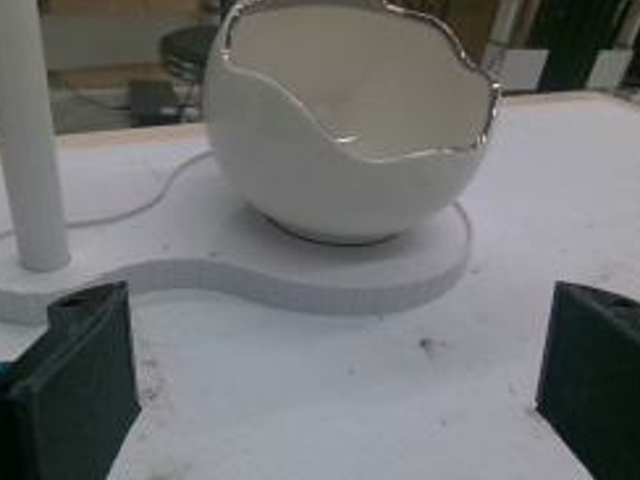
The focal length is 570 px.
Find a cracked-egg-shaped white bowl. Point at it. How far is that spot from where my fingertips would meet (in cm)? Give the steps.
Where the fingertips would meet: at (337, 350), depth ≈ 11.4 cm
Cracked-egg-shaped white bowl: at (352, 98), depth ≈ 27.8 cm
Ahead = object depth - fingertip depth = 27.8 - 11.4 = 16.4 cm
Right of the fingertips ≈ 2.2 cm
Down from the fingertips ≈ -11.2 cm
Straight-line distance = sqrt(ahead^2 + right^2 + down^2) = sqrt(16.4^2 + 2.2^2 + (-11.2)^2) = 20.0 cm
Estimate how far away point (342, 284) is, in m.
0.252
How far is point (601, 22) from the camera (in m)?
1.299
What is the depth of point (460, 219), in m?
0.315
